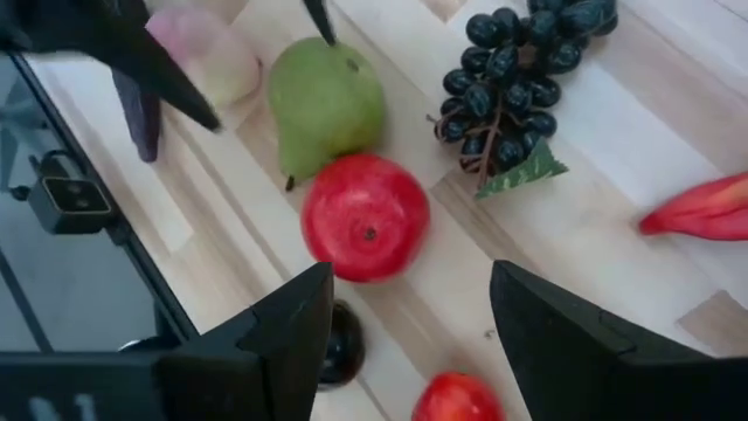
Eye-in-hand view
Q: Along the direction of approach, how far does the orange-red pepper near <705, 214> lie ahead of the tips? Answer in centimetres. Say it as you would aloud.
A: nine centimetres
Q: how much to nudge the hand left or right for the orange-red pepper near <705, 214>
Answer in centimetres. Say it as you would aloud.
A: right sixteen centimetres
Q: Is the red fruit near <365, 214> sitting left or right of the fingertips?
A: left
